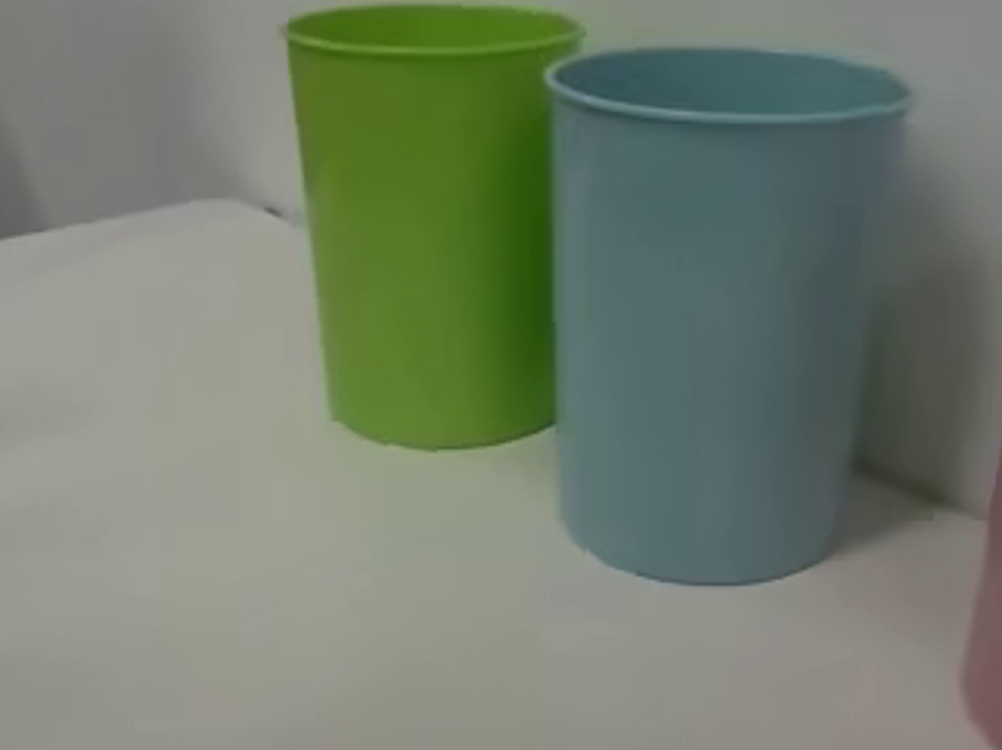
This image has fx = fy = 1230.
Query: Does the light blue bin at <721, 317> measure less than 10 inches from side to side? True or false?
Result: True.
Query: At what distance from the camera does the lime green bin at <432, 227> appear (inches)? Digits only.
Result: 25.1
Query: What is the maximum extent of the light blue bin at <721, 317> (inches)? Digits only.
Result: 10.5
